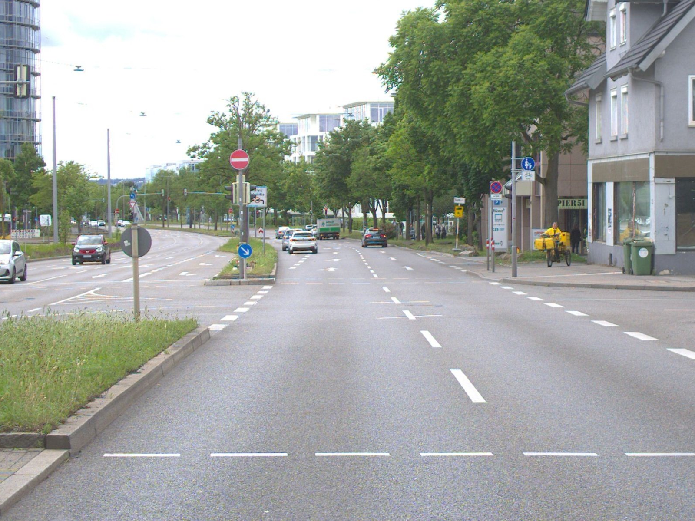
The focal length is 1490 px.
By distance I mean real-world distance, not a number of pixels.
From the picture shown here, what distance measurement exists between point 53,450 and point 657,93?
1473 inches

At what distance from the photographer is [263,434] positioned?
36.3 feet

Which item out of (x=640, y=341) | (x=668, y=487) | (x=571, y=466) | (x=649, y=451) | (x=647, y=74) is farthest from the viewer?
(x=647, y=74)

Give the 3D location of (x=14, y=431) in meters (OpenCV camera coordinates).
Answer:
(-2.24, 1.14, 10.02)

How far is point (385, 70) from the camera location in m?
63.4

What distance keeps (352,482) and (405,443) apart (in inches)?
58.6

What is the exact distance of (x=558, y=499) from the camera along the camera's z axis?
8490 mm

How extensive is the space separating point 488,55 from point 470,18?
5.52 feet

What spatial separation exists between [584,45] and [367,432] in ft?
165

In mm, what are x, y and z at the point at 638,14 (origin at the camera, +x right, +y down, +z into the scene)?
(9430, -7933, 48072)

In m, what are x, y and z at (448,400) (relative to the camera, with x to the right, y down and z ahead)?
(0.90, 1.25, 13.33)

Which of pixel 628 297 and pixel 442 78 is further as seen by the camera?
pixel 442 78

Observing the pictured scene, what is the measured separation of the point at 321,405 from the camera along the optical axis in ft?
42.3

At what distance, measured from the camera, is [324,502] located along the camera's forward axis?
8.49 metres

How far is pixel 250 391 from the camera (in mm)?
13857

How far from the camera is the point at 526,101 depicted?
5818 centimetres

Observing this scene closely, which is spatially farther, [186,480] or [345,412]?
[345,412]

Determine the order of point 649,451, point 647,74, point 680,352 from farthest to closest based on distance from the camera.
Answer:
point 647,74
point 680,352
point 649,451

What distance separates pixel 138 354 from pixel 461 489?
21.6 feet

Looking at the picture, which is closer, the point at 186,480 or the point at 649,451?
the point at 186,480

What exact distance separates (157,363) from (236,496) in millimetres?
6313

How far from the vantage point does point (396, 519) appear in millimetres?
7898

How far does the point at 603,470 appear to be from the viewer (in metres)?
9.51
